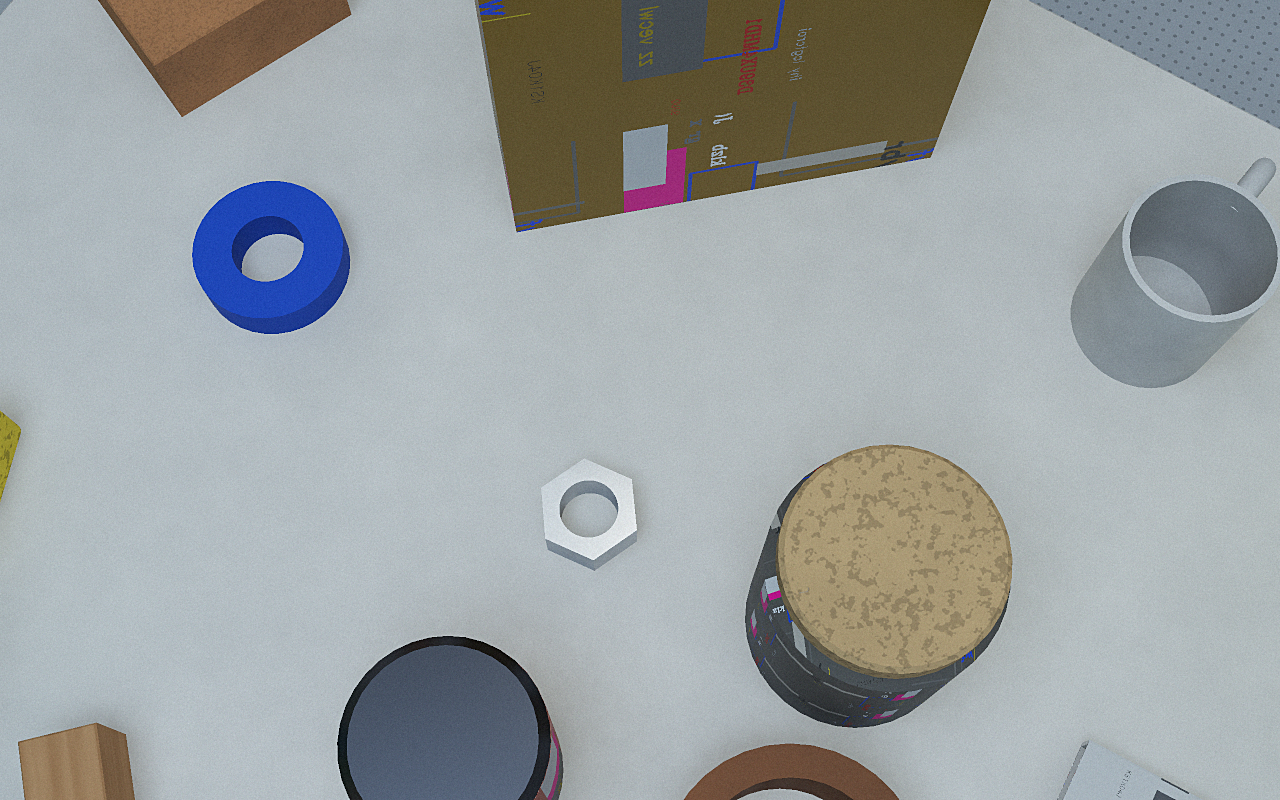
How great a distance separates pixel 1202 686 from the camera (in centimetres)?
65.4

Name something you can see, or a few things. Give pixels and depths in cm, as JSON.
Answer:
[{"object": "nut", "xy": [576, 486], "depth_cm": 66.5}]

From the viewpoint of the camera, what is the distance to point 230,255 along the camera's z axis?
0.69m

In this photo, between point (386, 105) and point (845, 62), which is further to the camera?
point (386, 105)

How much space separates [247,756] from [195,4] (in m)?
0.33

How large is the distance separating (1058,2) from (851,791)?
1176mm

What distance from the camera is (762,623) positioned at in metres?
0.59

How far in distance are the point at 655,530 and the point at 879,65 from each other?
0.22m

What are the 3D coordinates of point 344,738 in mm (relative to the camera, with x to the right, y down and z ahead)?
(-102, 117, 539)

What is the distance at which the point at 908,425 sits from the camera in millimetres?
691

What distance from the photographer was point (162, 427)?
0.69 meters

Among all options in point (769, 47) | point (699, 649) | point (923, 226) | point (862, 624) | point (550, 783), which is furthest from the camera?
point (923, 226)

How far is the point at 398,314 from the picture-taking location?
0.71 metres

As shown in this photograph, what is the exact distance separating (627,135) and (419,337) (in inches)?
5.30

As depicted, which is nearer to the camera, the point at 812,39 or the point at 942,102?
the point at 812,39

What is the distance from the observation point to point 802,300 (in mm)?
710

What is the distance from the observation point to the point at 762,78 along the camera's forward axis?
0.63 m

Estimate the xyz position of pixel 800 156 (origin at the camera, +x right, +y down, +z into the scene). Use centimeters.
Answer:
(7.2, -11.0, 70.4)
